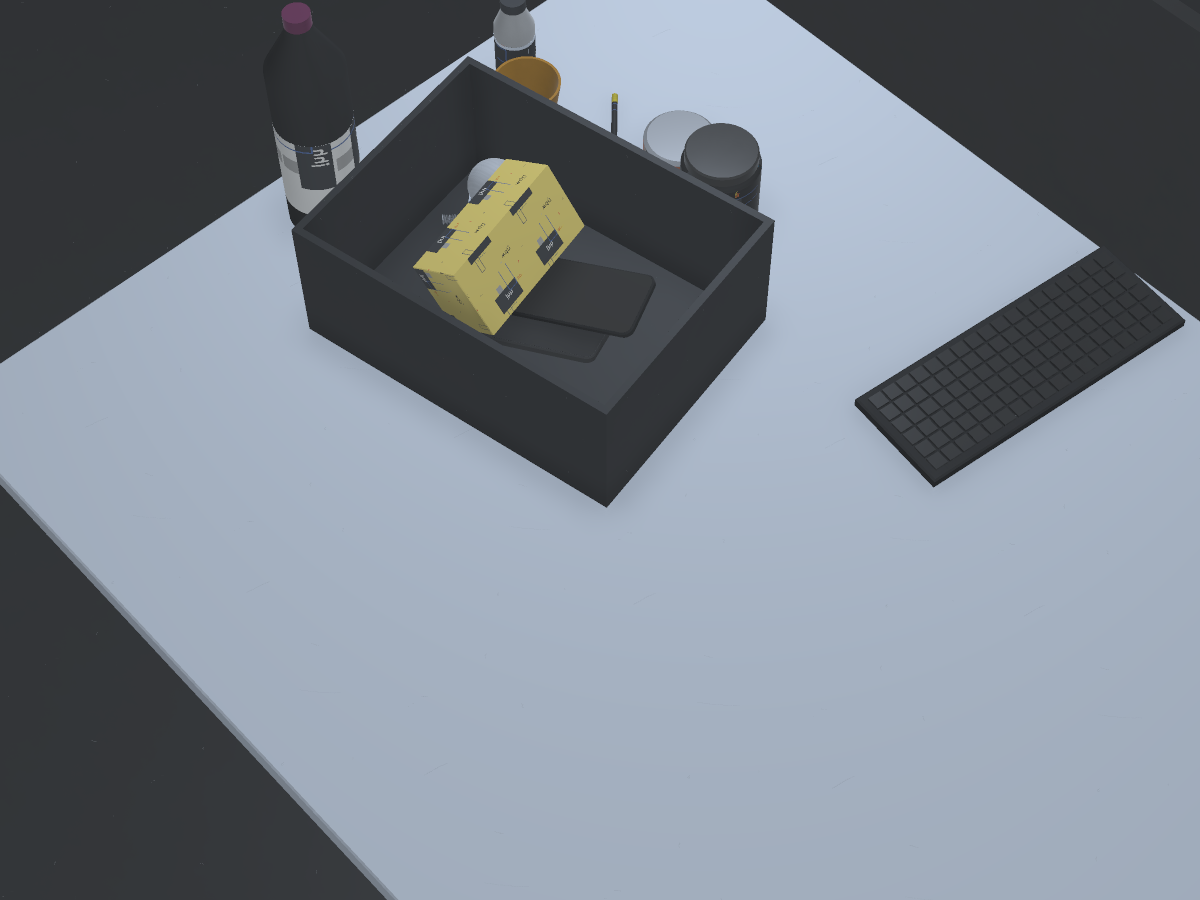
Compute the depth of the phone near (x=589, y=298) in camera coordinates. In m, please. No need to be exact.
It's roughly 2.3 meters from the lens.

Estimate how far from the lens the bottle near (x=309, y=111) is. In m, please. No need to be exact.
Estimated at 2.4 meters.

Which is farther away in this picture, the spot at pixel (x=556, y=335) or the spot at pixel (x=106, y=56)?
That would be the spot at pixel (x=106, y=56).

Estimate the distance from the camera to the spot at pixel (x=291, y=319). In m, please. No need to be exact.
2.5 meters, roughly.

